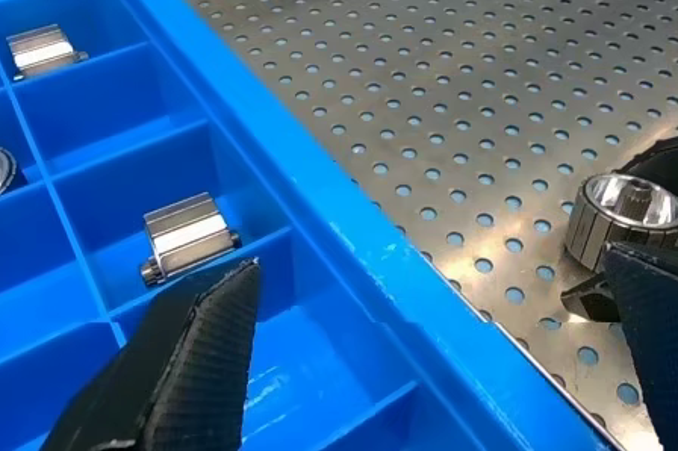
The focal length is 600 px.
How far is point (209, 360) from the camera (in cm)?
7.8
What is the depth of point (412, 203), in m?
0.234
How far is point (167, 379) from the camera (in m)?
0.068
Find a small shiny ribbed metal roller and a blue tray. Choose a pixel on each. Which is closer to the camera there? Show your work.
Small shiny ribbed metal roller: pixel (619, 208), depth: about 20.5 cm
Blue tray: pixel (400, 426), depth: about 14.1 cm
Depths: 14.1 < 20.5
Answer: blue tray
